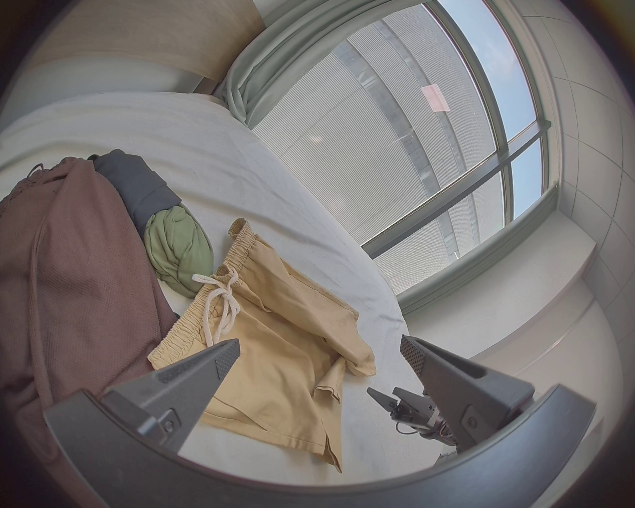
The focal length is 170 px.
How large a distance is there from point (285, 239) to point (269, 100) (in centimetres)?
85.1

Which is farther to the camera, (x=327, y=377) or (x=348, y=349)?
(x=348, y=349)

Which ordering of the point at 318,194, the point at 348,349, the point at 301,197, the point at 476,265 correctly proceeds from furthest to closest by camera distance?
the point at 476,265
the point at 318,194
the point at 301,197
the point at 348,349

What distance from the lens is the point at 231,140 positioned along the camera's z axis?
55.6 centimetres

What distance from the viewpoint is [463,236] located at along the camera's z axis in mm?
1423

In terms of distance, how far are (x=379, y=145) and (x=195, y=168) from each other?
1.154 meters

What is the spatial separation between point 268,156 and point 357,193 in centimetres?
72.2

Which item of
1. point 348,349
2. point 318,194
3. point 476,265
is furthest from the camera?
point 476,265

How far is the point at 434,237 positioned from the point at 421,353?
1714 millimetres

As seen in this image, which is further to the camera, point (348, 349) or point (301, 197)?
point (301, 197)

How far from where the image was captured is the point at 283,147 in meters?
1.021

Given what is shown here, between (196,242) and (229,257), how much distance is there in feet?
0.175

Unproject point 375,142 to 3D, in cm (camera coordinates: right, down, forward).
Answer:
(40.2, -76.6, 102.4)

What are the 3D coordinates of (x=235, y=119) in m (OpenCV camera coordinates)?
(-0.430, -0.703, 0.705)

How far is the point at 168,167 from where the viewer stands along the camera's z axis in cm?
25.5

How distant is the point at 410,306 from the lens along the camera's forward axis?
5.823 feet

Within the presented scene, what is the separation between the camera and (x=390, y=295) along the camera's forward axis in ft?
4.266

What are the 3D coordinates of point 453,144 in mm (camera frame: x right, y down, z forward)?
(1071, -859, 996)

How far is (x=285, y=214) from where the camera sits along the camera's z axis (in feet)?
1.872

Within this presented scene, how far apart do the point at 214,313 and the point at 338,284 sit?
459mm

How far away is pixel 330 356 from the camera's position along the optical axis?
347mm

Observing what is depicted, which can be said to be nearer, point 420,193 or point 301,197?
point 301,197

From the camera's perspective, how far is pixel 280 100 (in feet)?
2.501
